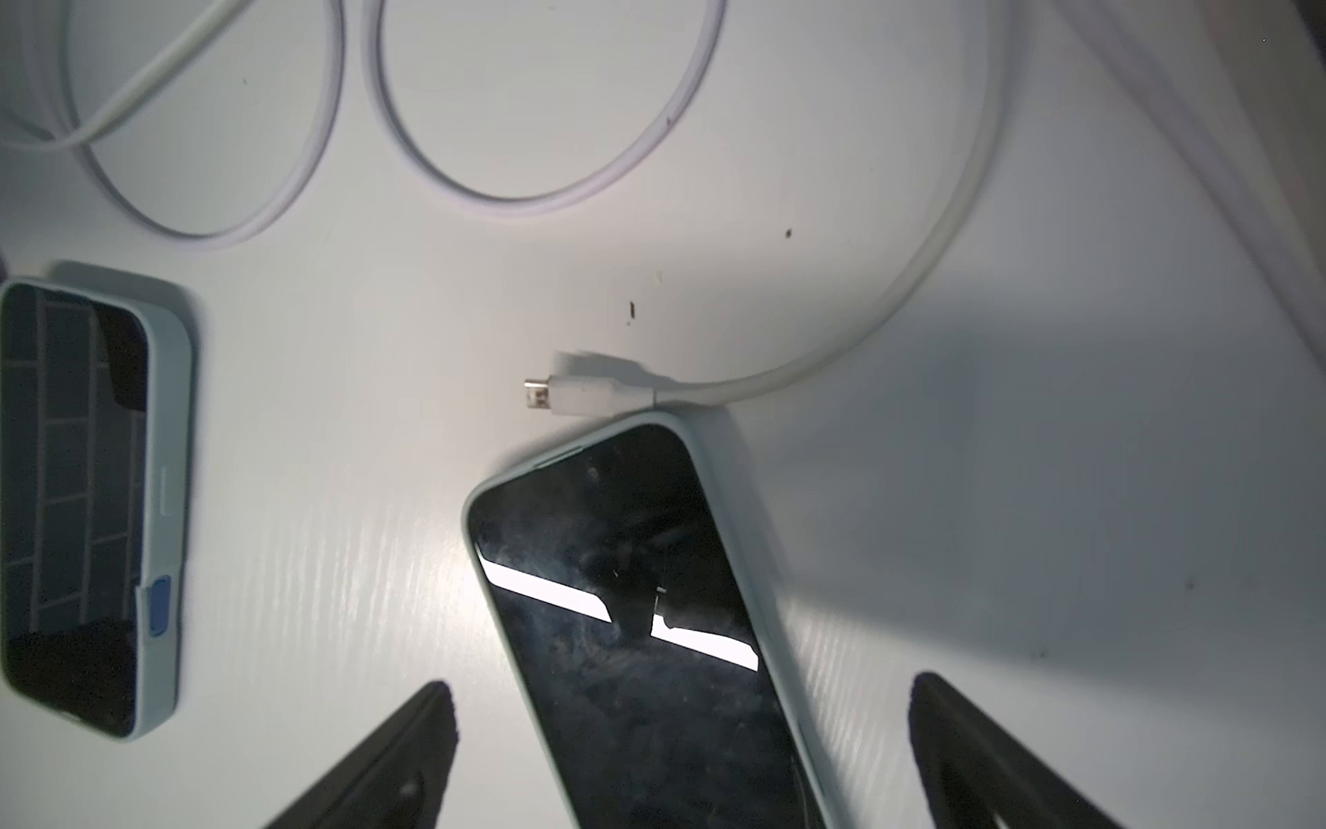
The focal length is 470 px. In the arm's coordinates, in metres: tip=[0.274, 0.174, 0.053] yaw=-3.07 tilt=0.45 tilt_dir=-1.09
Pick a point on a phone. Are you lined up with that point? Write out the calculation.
Phone: pixel (596, 533)
Spot straight below the gripper: (695, 620)
Gap right in the picture: about -0.029 m
Gap up in the picture: about 0.021 m
Picture right, in the arm's axes = (cos(yaw), sin(yaw)) = (cos(-3.07), sin(-3.07)) = (-0.997, -0.072)
Picture up, in the arm's axes = (-sin(yaw), cos(yaw)) = (0.072, -0.997)
Move = gap right * picture right + gap up * picture up = -0.029 * (-0.997, -0.072) + 0.021 * (0.072, -0.997) = (0.030, -0.019) m
Target = tip + move = (0.274, 0.174) + (0.030, -0.019) = (0.304, 0.155) m
Length of the move = sqrt(0.030^2 + (-0.019)^2) = 0.036 m
Lined up (within 0.02 m)? 0.036 >= 0.02, so no
